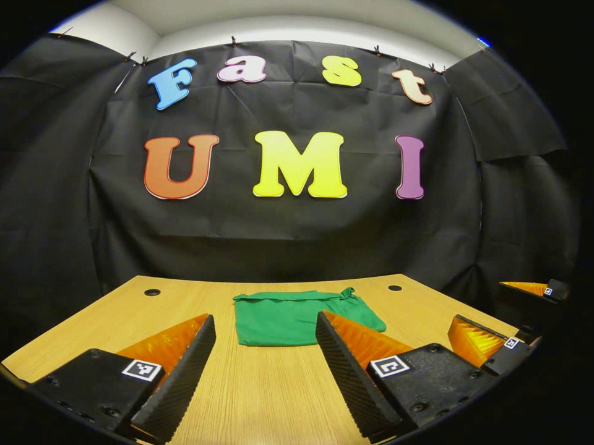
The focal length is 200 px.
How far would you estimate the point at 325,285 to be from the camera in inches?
24.80

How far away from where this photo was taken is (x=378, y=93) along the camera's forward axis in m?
0.61

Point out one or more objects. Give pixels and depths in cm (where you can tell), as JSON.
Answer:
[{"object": "wooden table", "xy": [263, 389]}, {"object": "green shirt", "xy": [292, 317], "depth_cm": 42.5}]

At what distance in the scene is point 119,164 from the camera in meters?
0.52

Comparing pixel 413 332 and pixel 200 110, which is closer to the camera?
pixel 413 332

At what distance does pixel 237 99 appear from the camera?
1.996 feet

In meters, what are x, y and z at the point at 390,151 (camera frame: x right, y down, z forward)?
(0.365, -0.306, 0.654)

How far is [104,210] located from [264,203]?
2.183 feet

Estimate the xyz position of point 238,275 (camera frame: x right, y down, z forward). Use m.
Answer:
(-0.204, 0.214, 0.657)

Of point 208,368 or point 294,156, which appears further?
point 294,156

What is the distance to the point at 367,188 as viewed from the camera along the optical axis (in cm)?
67.6

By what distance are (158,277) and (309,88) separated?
102.8 cm

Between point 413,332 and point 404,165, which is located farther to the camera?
point 404,165

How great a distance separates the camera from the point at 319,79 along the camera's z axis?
606 mm

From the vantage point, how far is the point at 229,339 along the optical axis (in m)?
0.32

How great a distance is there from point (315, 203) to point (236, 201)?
0.27 meters

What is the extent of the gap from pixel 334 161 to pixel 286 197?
226mm

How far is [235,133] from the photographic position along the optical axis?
63.7 centimetres
